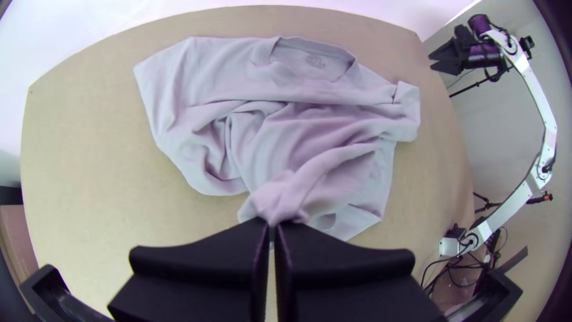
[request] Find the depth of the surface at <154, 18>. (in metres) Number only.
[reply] 0.282
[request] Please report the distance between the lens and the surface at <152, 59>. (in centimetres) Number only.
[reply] 26.5
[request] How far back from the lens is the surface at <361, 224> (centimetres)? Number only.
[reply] 31.1
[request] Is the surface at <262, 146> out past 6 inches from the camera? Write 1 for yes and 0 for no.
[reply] 1
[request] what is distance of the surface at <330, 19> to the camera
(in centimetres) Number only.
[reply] 38.8
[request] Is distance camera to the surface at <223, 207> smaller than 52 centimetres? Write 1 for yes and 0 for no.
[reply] 1
